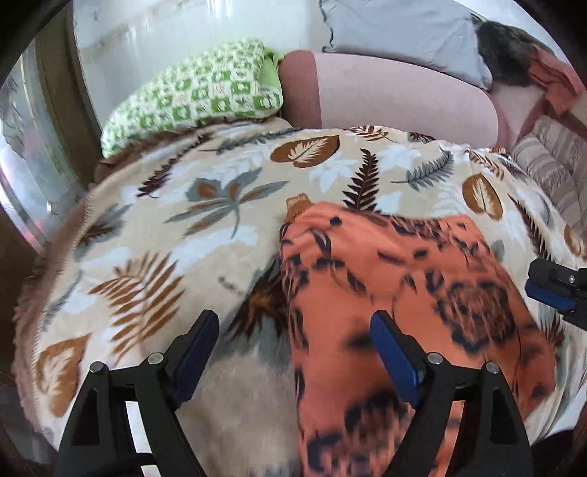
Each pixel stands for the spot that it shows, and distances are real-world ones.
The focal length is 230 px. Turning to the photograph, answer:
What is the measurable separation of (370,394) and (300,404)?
0.140ft

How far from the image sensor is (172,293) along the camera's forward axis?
20.9 centimetres

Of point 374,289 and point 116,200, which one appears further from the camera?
point 116,200

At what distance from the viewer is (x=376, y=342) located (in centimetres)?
9.8

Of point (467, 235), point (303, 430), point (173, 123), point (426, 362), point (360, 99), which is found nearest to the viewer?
point (426, 362)

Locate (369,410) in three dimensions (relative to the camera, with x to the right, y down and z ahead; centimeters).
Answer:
(4.3, 8.8, 9.7)

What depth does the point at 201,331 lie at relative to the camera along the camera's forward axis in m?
0.091

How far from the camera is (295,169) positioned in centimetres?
35.8

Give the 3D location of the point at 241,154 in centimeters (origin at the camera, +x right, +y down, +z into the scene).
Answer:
(-9.6, -18.5, 38.9)

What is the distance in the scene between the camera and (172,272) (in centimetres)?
22.9

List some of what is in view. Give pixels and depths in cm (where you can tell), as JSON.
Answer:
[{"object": "pink bolster", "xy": [396, 98], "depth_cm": 44.2}, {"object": "beige leaf-patterned blanket", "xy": [219, 219], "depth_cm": 28.5}, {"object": "grey pillow", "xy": [403, 33]}, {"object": "striped cushion", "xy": [550, 161]}, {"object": "green checked pillow", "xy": [198, 98], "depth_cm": 38.4}]

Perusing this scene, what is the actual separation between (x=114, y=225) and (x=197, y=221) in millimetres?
185

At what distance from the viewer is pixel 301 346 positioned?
132 mm

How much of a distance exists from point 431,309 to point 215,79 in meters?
0.559

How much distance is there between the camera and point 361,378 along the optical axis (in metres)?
0.109

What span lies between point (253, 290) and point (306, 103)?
49.6 centimetres

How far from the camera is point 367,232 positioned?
19.5cm
